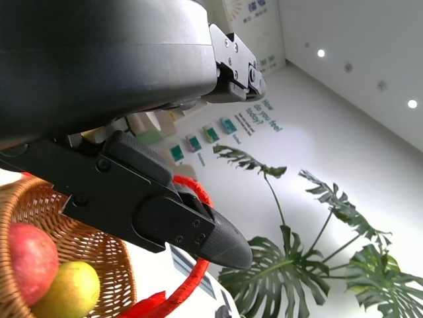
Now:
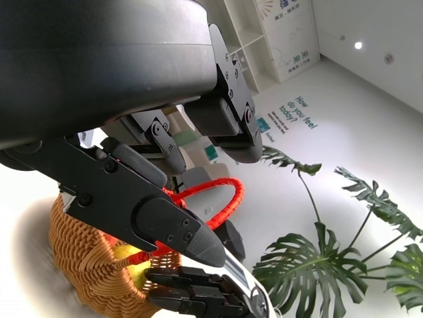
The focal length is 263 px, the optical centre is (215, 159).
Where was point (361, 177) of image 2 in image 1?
[323, 180]
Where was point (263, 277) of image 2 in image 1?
[229, 282]
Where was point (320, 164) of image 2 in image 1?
[285, 167]
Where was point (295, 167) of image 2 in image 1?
[262, 169]
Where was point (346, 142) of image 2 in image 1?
[309, 146]
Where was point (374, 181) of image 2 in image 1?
[334, 184]
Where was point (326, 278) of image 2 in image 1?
[291, 281]
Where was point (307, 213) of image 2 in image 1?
[272, 216]
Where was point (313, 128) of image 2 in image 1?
[278, 131]
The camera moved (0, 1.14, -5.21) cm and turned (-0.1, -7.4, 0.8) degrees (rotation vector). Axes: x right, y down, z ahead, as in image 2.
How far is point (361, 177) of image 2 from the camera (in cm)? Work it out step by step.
Match in image 1: (323, 180)
Lens distortion: small
With the camera's turn undone = (323, 180) rotated by (0.1, 7.4, -0.8) degrees = (365, 179)
Shift in x = 365 - 361 = 4 px, too small to triangulate
Depth ≈ 261.2 cm
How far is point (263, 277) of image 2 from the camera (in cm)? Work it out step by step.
Match in image 1: (229, 282)
Lens distortion: small
With the camera's turn undone = (229, 282) rotated by (0.1, 7.4, -0.8) degrees = (265, 283)
Shift in y = 283 - 277 = 6 px, too small to triangulate
Depth ≈ 144.0 cm
